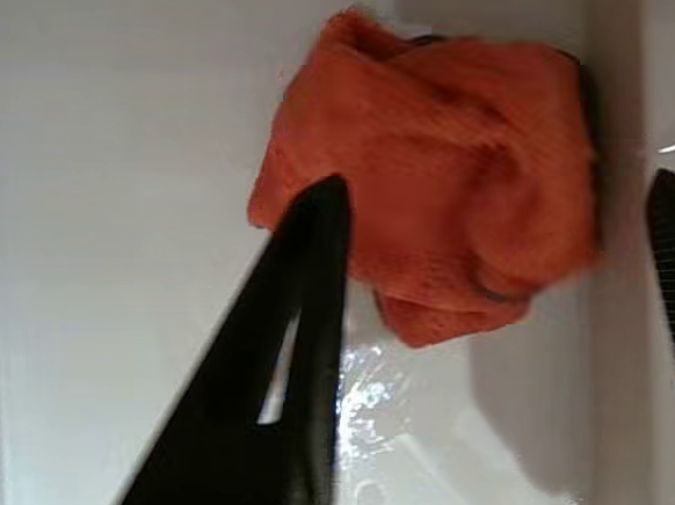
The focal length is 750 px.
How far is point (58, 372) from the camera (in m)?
0.278
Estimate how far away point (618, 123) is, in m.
0.246
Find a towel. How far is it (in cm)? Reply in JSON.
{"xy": [443, 165], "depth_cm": 23.6}
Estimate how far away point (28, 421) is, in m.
0.277
